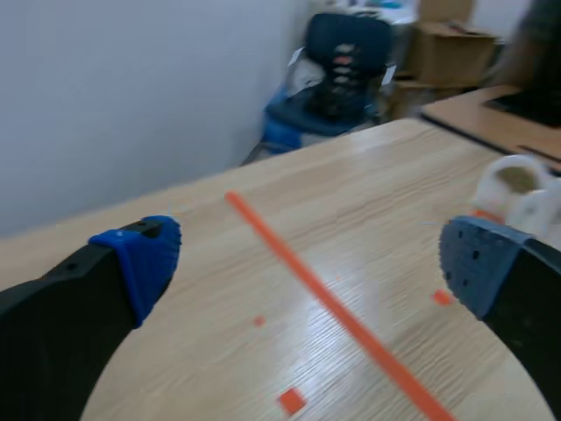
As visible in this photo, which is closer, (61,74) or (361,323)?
(361,323)

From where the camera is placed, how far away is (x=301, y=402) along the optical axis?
30.9cm

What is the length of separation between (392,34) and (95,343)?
1768 mm

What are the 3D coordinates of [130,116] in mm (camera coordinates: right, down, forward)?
(-428, -281, 955)

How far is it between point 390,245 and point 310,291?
5.52 inches

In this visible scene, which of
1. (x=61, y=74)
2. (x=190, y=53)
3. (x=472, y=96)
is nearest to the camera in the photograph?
(x=61, y=74)

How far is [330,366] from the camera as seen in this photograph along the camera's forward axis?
1.101ft

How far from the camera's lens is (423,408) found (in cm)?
30.7

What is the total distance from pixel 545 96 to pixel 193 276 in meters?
0.95

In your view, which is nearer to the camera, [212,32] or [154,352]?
[154,352]

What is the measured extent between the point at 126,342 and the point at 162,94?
0.89 metres

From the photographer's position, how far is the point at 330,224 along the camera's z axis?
0.50 metres

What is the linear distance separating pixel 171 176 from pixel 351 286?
3.160 feet

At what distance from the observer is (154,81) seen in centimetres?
99.7

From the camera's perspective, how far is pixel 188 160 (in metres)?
1.28

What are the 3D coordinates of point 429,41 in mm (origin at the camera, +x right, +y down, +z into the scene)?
(759, -919, 1786)

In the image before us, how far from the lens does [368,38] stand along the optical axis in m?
1.56

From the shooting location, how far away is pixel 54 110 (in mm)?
747

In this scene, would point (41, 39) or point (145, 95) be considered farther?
point (145, 95)

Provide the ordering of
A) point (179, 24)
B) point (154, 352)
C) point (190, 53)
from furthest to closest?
point (190, 53) > point (179, 24) > point (154, 352)

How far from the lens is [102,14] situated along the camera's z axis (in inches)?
31.12

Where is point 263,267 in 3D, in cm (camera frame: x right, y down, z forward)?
(-2.6, 6.2, 43.3)

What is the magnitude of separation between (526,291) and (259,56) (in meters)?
1.59
